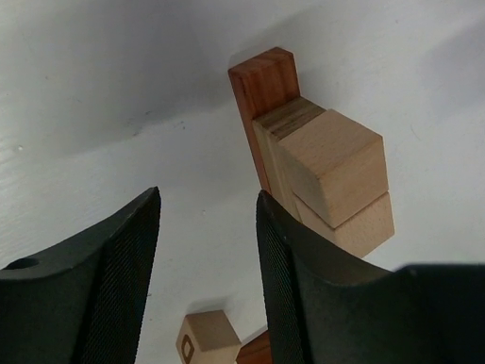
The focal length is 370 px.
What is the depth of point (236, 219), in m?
0.23
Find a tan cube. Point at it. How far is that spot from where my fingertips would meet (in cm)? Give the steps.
Where the fingertips would meet: at (205, 195), depth: about 14.9 cm
Tan cube: at (208, 344), depth: about 23.2 cm
Forward = object depth - fingertip depth = 23.2 - 14.9 = 8.3 cm
Right of the fingertips: about -0.2 cm
Down from the fingertips: about 10.5 cm
Total distance = sqrt(forward^2 + right^2 + down^2) = sqrt(8.3^2 + (-0.2)^2 + 10.5^2) = 13.4 cm
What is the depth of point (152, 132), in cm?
17.7
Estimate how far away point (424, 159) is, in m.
0.28
